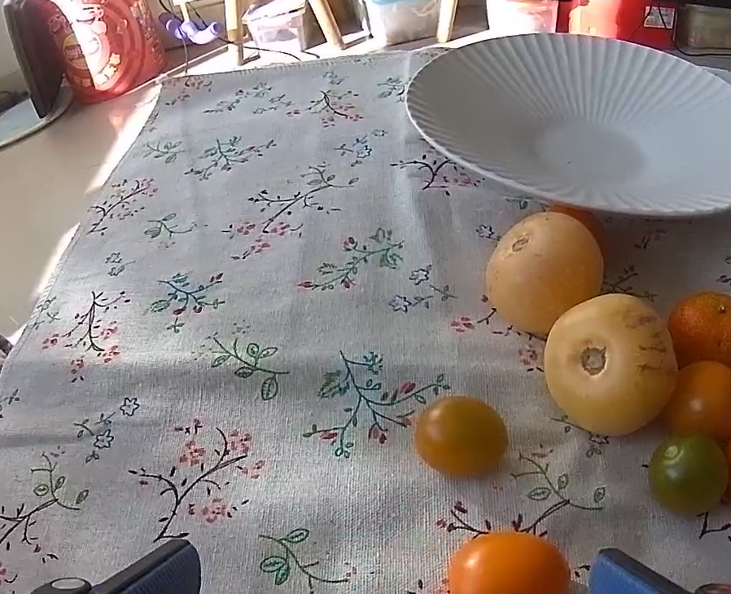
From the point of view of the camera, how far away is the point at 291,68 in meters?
0.458

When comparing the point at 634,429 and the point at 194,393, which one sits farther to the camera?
the point at 194,393

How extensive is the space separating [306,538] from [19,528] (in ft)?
0.415

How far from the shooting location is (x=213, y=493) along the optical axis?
0.215m

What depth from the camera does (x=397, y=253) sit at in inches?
11.46

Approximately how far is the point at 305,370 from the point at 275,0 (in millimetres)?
1198

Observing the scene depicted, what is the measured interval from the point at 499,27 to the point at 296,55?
0.437 metres

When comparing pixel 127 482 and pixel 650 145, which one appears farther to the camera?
pixel 650 145

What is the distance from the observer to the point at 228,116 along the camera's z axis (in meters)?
0.413

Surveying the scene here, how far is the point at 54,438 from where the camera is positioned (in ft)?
0.782

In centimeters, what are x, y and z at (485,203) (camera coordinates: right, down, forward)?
(6.1, -5.0, 30.9)

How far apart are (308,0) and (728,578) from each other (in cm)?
129.6

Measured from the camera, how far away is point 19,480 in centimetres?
22.6

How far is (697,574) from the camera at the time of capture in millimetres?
169

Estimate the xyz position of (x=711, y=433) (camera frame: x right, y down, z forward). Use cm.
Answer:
(12.4, 4.5, 18.9)

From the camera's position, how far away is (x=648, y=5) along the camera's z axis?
1090mm

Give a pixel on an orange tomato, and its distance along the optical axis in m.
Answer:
(509, 583), 0.157 m

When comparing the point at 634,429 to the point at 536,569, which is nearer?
the point at 536,569
